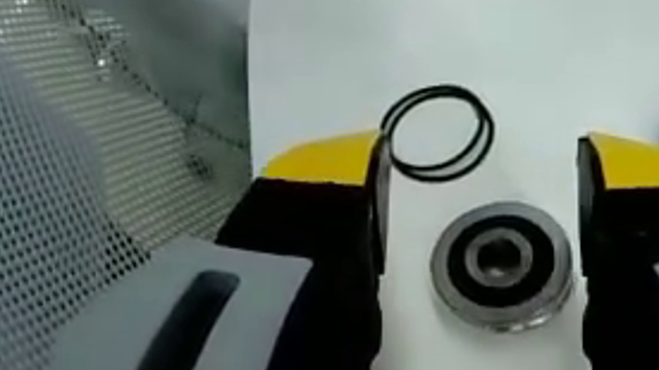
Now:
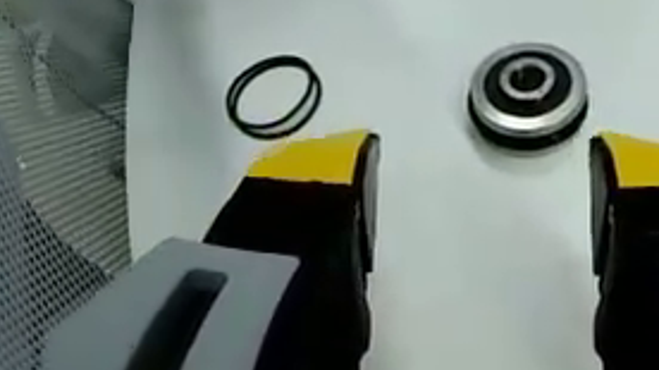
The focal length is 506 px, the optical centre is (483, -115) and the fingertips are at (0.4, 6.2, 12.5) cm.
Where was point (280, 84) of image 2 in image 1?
[447, 120]
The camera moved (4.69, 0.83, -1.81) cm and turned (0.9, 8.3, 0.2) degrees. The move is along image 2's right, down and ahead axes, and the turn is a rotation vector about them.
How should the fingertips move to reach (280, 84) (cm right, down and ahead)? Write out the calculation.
Same point in image 1: (447, 120)
Lens distortion: too large to triangulate
Depth by eye ≈ 19.9 cm
Right of the camera ≈ -9.0 cm
Down from the camera ≈ 8.8 cm
Offset = (right, down, depth) - fingertips = (-9.0, 8.8, 19.9) - (0.4, 6.2, 12.5) = (-9.4, 2.6, 7.4) cm
Would closing now pinch that exact spot? no
